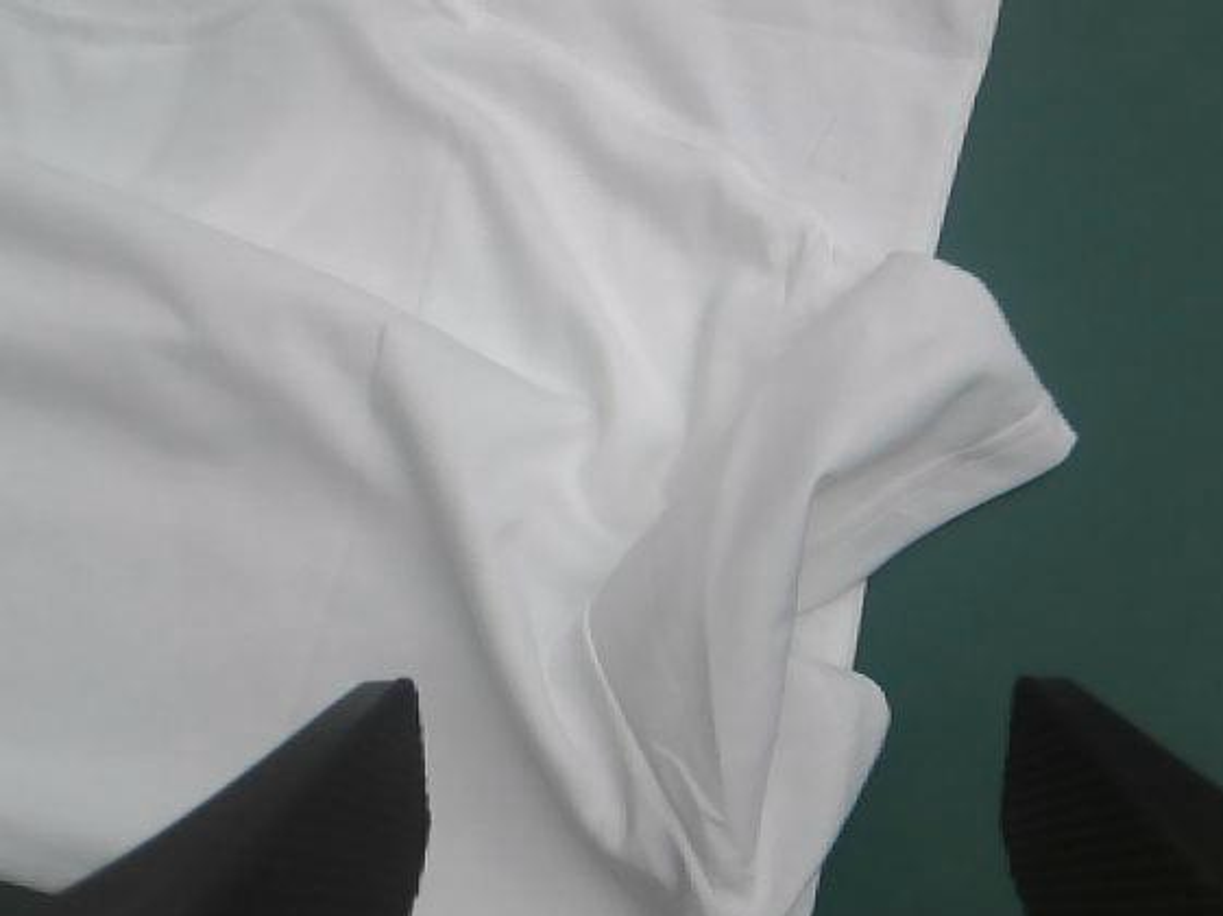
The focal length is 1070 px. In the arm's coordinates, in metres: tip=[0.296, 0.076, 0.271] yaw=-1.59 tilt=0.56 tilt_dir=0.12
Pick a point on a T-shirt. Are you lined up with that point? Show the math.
T-shirt: pixel (428, 360)
Going straight down, the gripper lands at: (744, 715)
Gap right in the picture ≈ -0.093 m
Gap up in the picture ≈ 0.096 m
Picture right, in the arm's axes = (cos(yaw), sin(yaw)) = (cos(-1.59), sin(-1.59)) = (-0.019, -1.000)
Picture up, in the arm's axes = (-sin(yaw), cos(yaw)) = (1.000, -0.019)
Move = gap right * picture right + gap up * picture up = -0.093 * (-0.019, -1.000) + 0.096 * (1.000, -0.019) = (0.098, 0.091) m
New position = tip + move = (0.296, 0.076) + (0.098, 0.091) = (0.394, 0.167) m
Distance to move = sqrt(0.098^2 + 0.091^2) = 0.134 m
Lined up (within 0.02 m)? 0.134 >= 0.02, so no
